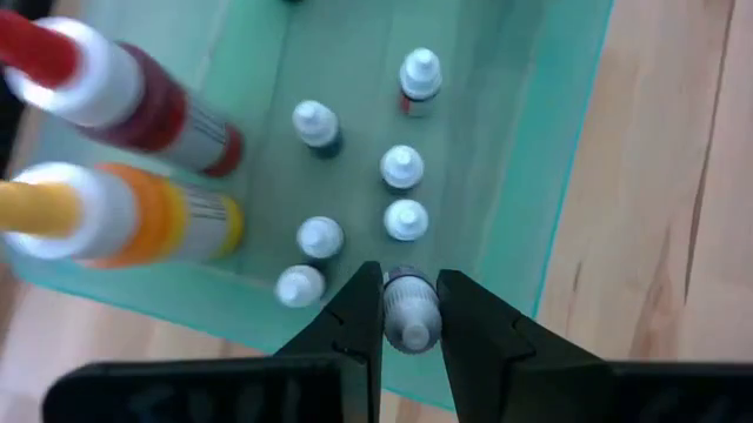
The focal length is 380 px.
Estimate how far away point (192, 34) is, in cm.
20.5
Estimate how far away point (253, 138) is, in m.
0.200
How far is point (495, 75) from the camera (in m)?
0.200
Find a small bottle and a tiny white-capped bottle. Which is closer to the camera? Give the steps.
Small bottle: at (95, 81), depth: about 10.5 cm
Tiny white-capped bottle: at (314, 119), depth: about 15.3 cm
Compare the depths: 10.5 < 15.3
Closer: small bottle
